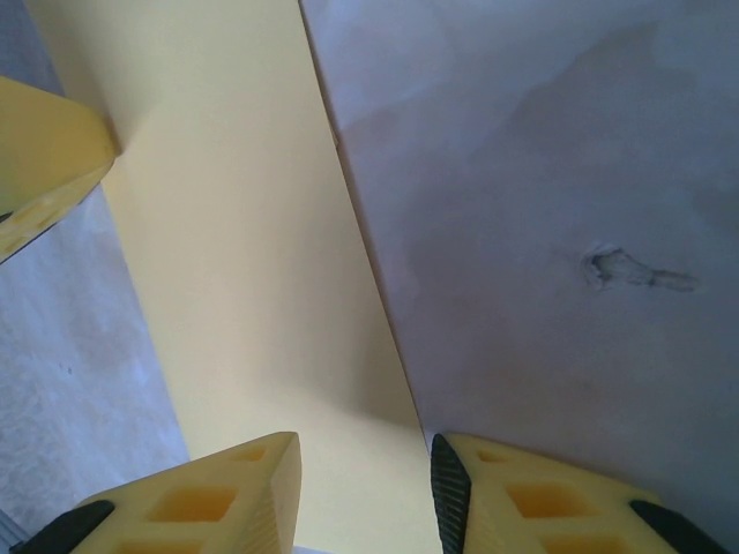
* **camera depth of the paper at <231, 231>:** 0.111m
* **sensor-to-pixel <36, 262> distance:** 0.196m
* **3D distance between the paper at <231, 231> and pixel <557, 511>:** 0.089m
